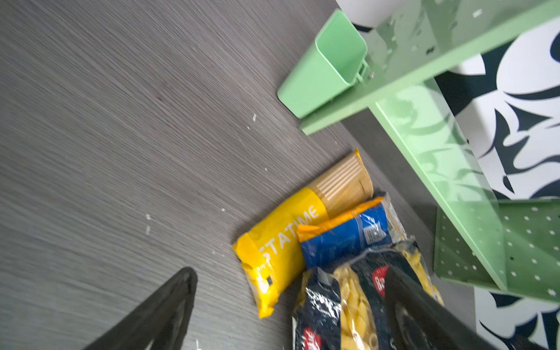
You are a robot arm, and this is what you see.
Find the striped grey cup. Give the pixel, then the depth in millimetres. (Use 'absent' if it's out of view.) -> absent
How far back from the lens is the spot at pixel (298, 321)? Reply in plain English. -> Looking through the camera, the spot at pixel (298, 321) is about 189 mm away.
Need depth of the blue-orange bag from the camera. Reply in plain English. (Use 'absent' if it's out of view.) -> In camera coordinates, the blue-orange bag has a depth of 254 mm.
